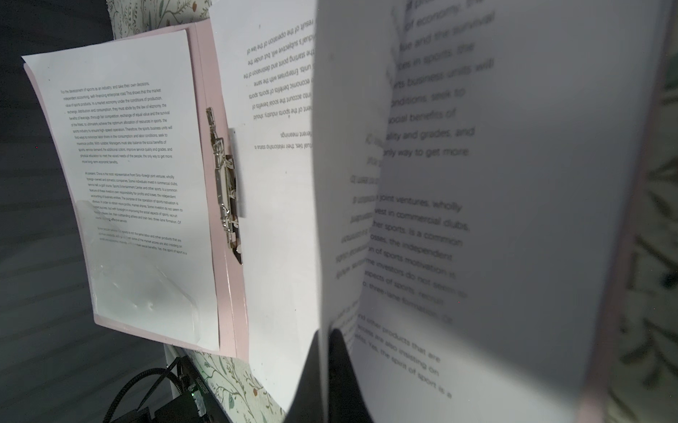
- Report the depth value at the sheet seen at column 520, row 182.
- 80 millimetres.
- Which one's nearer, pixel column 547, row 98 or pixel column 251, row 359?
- Pixel column 547, row 98.
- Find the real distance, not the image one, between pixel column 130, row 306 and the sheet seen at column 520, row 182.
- 397 millimetres.
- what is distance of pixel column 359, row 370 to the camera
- 143 millimetres.
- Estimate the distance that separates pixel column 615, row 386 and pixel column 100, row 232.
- 432 millimetres.
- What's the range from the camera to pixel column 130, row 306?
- 291 millimetres.
